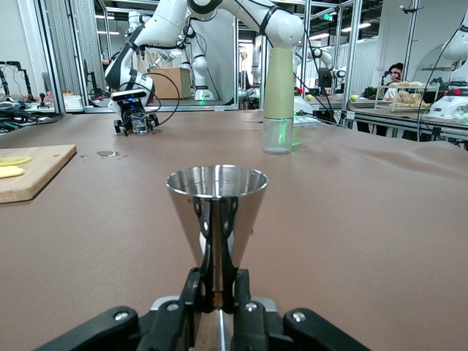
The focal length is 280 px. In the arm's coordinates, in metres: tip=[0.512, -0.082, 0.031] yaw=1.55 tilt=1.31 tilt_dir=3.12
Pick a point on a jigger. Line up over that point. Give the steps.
Jigger: at (218, 198)
Spot straight below the gripper: (221, 340)
Error right in the picture ≈ 0.004 m
Error up in the picture ≈ -0.024 m, after correcting for the viewing angle (in raw pixels, the point is above the landing spot)
Picture right, in the arm's axes = (cos(yaw), sin(yaw)) = (cos(1.55), sin(1.55)) = (0.021, 1.000)
Picture up, in the arm's axes = (-sin(yaw), cos(yaw)) = (-1.000, 0.021)
Move = error right × picture right + error up × picture up = 0.004 × (0.021, 1.000) + (-0.024) × (-1.000, 0.021) = (0.024, 0.003) m
New position = tip + move = (0.512, -0.082) + (0.024, 0.003) = (0.536, -0.079) m
Distance to move = √(0.024² + 0.003²) = 0.024 m
Lined up before moving (within 0.02 m)? 0.024 ≥ 0.02, so no
